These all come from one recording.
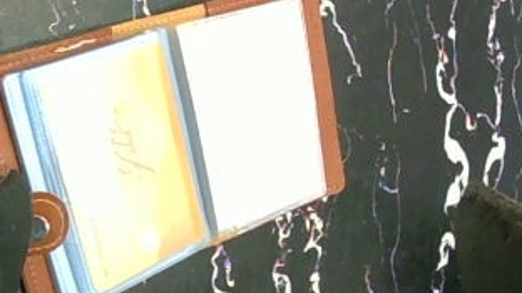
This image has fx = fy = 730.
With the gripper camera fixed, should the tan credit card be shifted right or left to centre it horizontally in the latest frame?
right

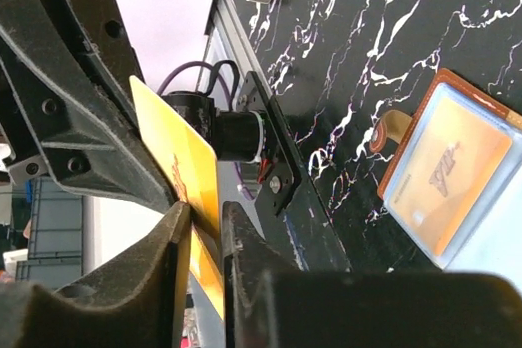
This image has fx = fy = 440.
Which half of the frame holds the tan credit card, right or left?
right

